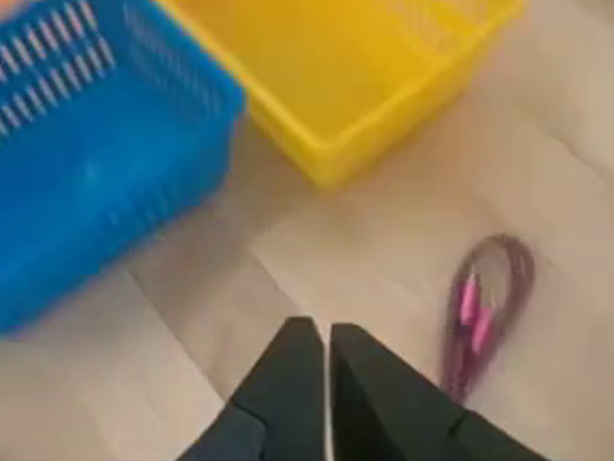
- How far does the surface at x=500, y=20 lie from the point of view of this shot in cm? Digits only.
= 28.3
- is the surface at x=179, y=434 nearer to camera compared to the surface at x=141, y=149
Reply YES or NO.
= YES.
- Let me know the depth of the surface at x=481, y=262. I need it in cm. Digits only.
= 29.4
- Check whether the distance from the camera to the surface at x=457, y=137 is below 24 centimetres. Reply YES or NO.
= NO.
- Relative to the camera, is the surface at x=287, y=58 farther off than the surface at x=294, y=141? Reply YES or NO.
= YES.
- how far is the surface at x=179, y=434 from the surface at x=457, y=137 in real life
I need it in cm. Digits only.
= 18.1
